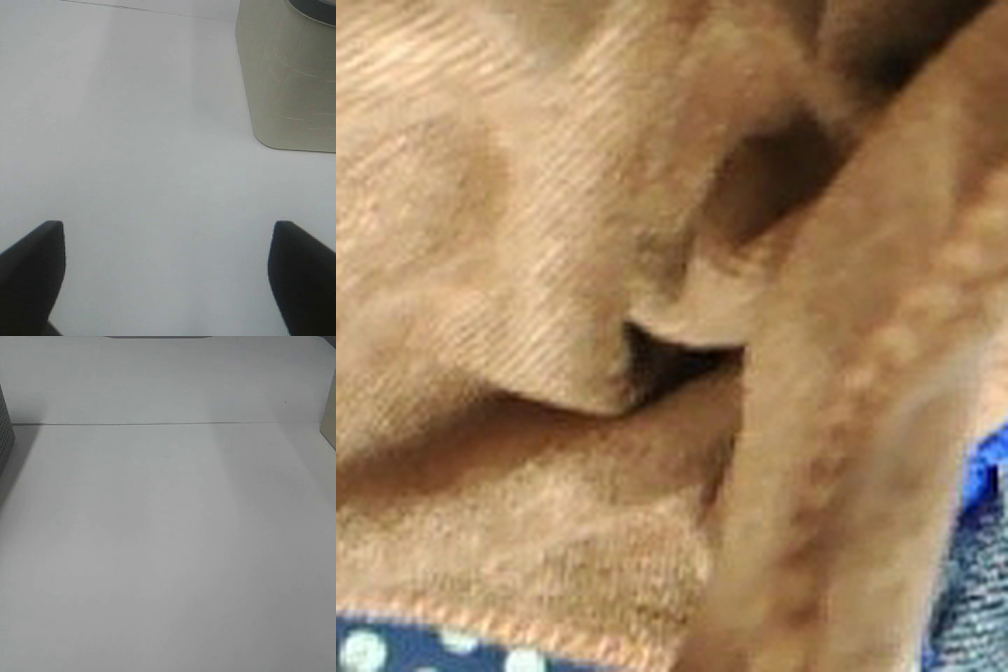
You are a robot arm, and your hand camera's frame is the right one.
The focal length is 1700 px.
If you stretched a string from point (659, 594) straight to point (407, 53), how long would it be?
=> I'd say 8.6 cm.
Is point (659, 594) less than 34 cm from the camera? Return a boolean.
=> true
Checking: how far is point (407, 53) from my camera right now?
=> Its depth is about 15.8 cm.
